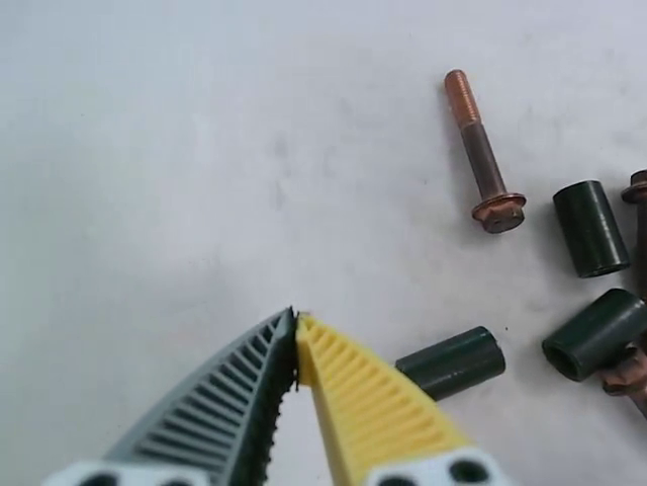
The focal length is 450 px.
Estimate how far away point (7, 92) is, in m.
0.247
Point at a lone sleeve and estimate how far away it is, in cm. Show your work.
Location: (451, 361)
Edges: (441, 342), (461, 389)
Size in the image = sqrt((461 - 441)^2 + (389 - 342)^2) = 51 px
Physical size ≈ 1.9 cm
Distance = focal length * physical size / size in the image = 450 * 1.9 / 51 = 16.8 cm
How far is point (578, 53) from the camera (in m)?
0.223
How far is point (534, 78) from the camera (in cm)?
22.1
